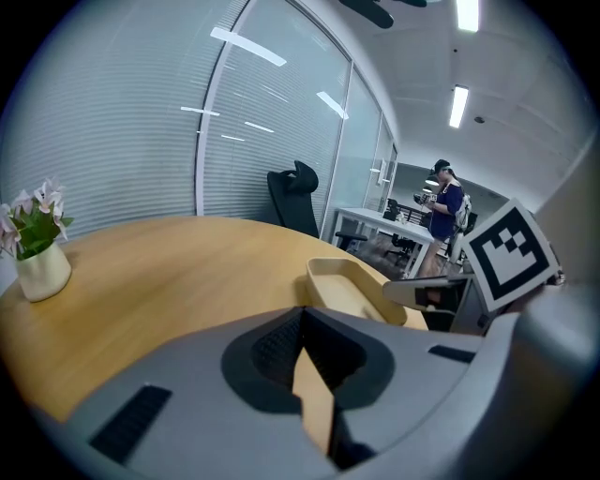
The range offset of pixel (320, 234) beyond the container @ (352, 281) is 1.160 meters.
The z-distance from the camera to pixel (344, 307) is 0.213 meters.
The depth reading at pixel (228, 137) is 0.551 meters.
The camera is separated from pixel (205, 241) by 0.339 meters.
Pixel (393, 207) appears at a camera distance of 2.096 meters.
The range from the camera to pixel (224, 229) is 0.441 meters.
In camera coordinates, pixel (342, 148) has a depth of 1.190 meters.
